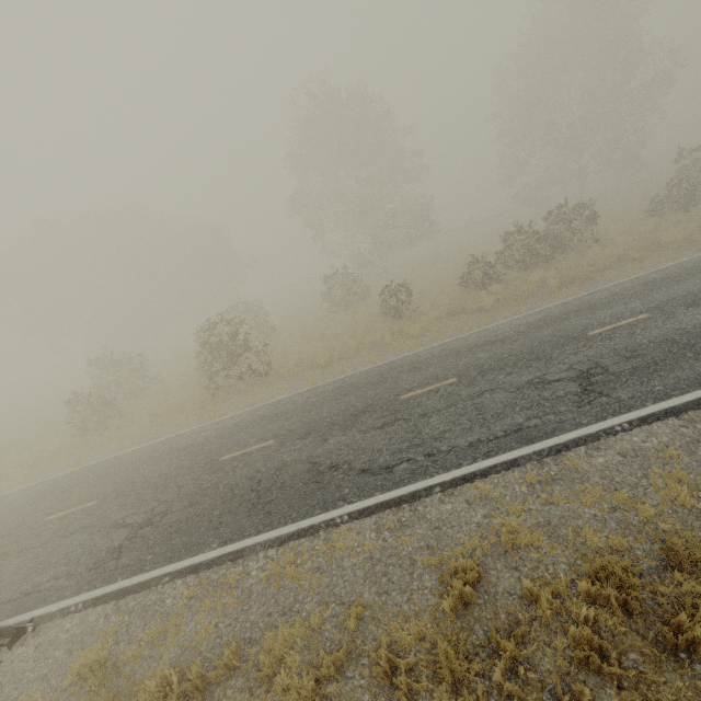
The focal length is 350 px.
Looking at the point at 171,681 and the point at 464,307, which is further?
the point at 464,307

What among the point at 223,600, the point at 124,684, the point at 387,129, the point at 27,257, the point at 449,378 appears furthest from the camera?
the point at 27,257

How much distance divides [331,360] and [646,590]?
1361 centimetres

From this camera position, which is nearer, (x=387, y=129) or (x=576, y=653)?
(x=576, y=653)

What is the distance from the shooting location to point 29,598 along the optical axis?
788 cm

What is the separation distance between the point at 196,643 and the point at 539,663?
5.13 m

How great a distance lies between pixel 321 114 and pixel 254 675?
33.9 m

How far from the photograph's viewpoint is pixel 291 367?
17094mm

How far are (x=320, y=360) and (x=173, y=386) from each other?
1112cm

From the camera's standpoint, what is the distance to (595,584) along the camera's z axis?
461cm

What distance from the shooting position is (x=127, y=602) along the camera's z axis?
700 centimetres

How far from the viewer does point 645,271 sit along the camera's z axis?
1420cm

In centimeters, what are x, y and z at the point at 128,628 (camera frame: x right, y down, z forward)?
(-411, 514, 649)

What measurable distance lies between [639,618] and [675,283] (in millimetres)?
11853

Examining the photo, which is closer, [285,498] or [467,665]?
[467,665]

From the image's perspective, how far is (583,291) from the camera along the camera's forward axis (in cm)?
1437

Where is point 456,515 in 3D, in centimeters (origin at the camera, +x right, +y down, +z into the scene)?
(193, 301, 639)

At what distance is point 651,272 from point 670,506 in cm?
1191

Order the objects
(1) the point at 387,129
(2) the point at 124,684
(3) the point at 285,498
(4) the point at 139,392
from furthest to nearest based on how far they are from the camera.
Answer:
(1) the point at 387,129 → (4) the point at 139,392 → (3) the point at 285,498 → (2) the point at 124,684
